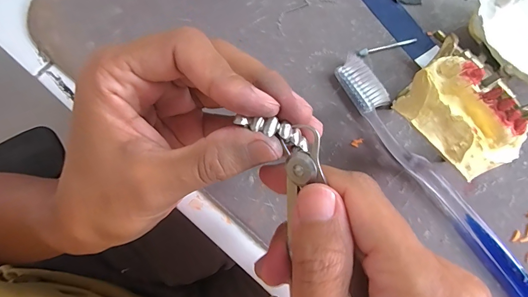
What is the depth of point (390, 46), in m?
0.224
